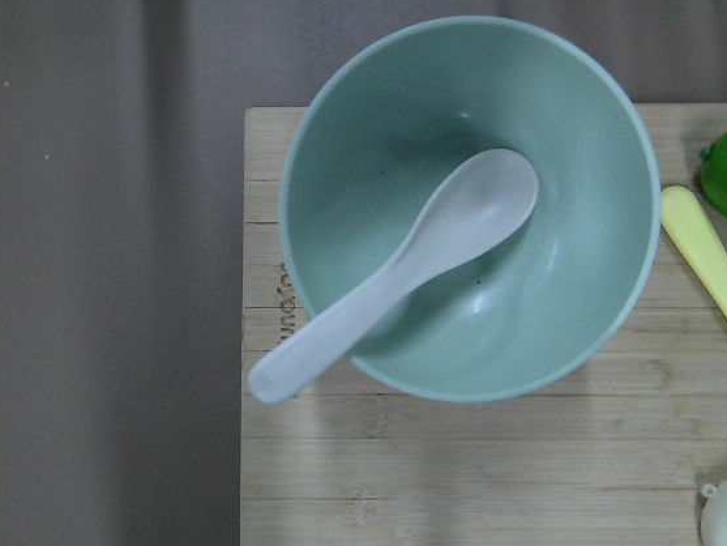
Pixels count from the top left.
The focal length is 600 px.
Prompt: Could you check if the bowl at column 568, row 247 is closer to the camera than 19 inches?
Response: yes

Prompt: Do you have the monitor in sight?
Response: no

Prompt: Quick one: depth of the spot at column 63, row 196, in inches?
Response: 13.0 inches

